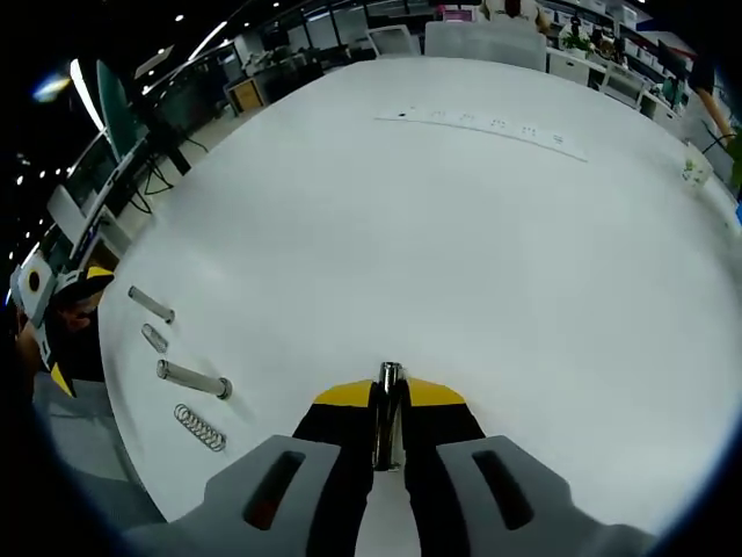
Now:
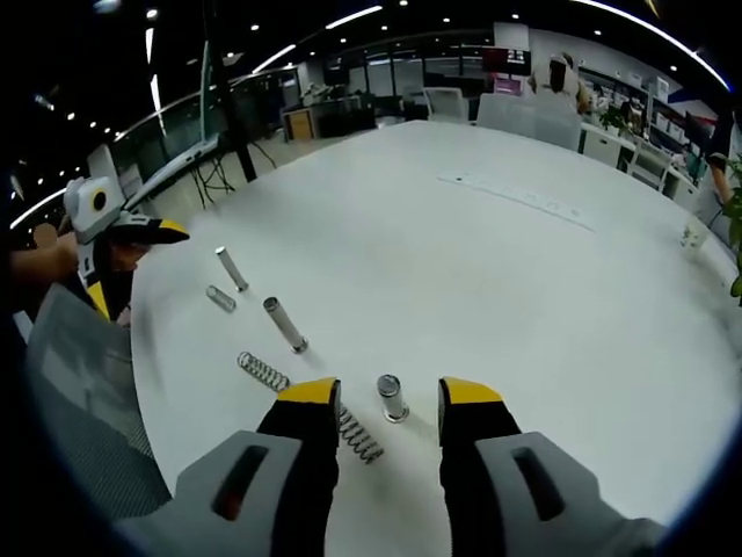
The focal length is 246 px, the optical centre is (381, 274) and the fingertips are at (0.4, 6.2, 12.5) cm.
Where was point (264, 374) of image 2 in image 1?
[200, 429]
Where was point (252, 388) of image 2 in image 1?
[195, 444]
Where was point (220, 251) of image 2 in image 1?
[129, 291]
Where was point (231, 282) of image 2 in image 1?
[156, 316]
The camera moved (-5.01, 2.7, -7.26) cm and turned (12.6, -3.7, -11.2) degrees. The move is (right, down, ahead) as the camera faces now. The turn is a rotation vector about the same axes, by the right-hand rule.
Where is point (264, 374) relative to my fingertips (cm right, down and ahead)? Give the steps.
Match in image 1: (200, 429)
Lens distortion: too large to triangulate
Depth by eye ≈ 17.1 cm
Right of the camera ≈ -9.4 cm
Down from the camera ≈ 8.1 cm
Offset = (right, down, depth) - fingertips = (-9.4, 8.1, 17.1) - (0.4, 6.2, 12.5) = (-9.8, 1.9, 4.6) cm
Would closing now pinch that exact spot? no
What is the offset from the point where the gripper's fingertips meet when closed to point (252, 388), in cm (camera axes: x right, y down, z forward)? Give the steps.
Match in image 1: (195, 444)
Lens distortion: too large to triangulate
Depth by eye ≈ 16.6 cm
Right of the camera ≈ -10.6 cm
Down from the camera ≈ 9.4 cm
Offset = (right, down, depth) - fingertips = (-10.6, 9.4, 16.6) - (0.4, 6.2, 12.5) = (-11.0, 3.2, 4.1) cm
Would closing now pinch that exact spot? no
